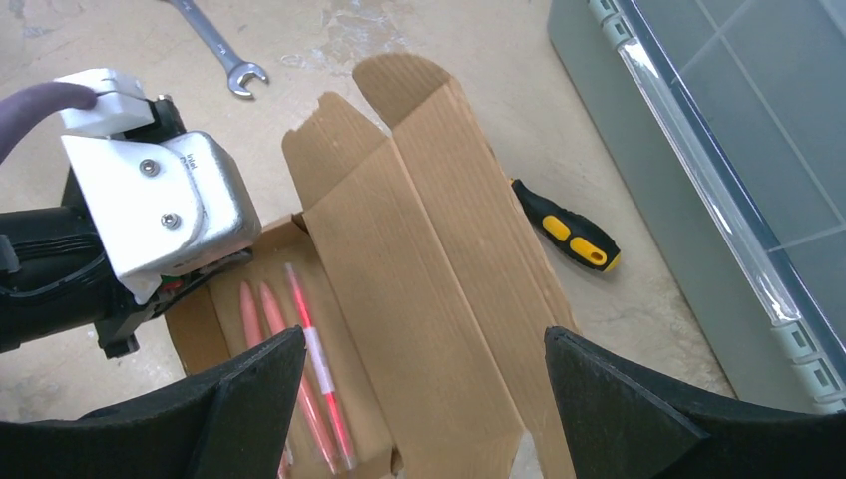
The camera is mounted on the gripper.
**Question:** Relative distance to fingertips: is the box located at (409, 243) or the yellow-and-black screwdriver handle located at (574, 234) closer?
**Answer:** the box

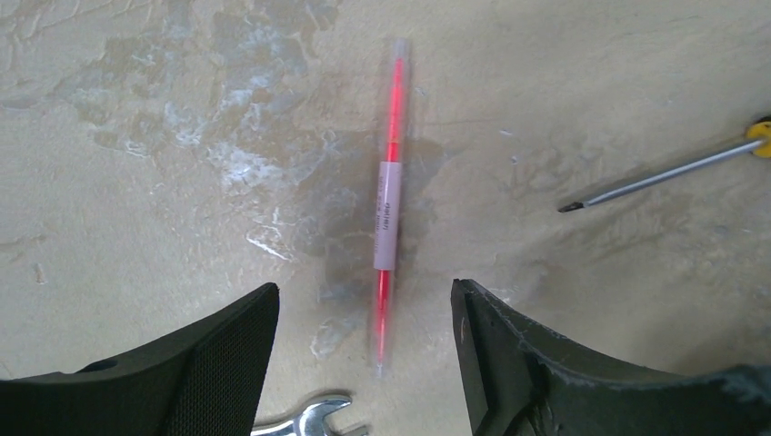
**Question:** Relative distance to fingertips: is the pink pen located at (389, 181) or the screwdriver located at (753, 136) closer?
**Answer:** the pink pen

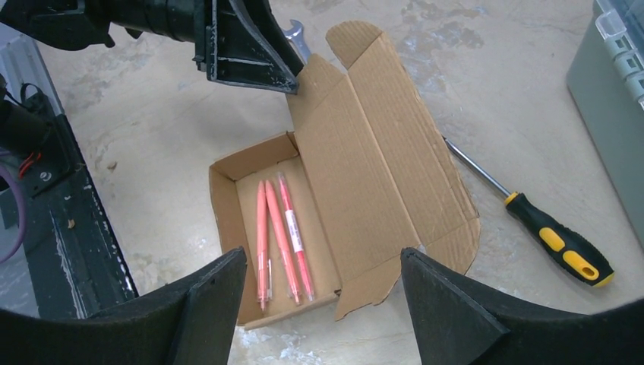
**Question:** Relative distance to fingertips: is the screwdriver located at (571, 250) or the plain brown corrugated cardboard box located at (381, 198) closer?
**Answer:** the plain brown corrugated cardboard box

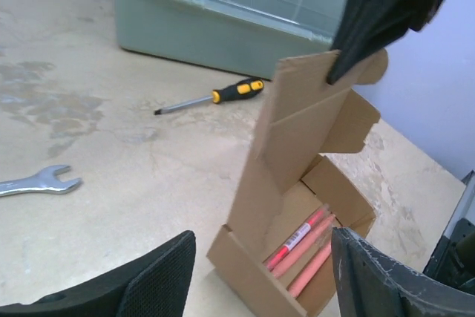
**Question:** Relative distance to fingertips: is the redder white-labelled pen located at (320, 213) or the screwdriver located at (248, 88) closer?
**Answer:** the redder white-labelled pen

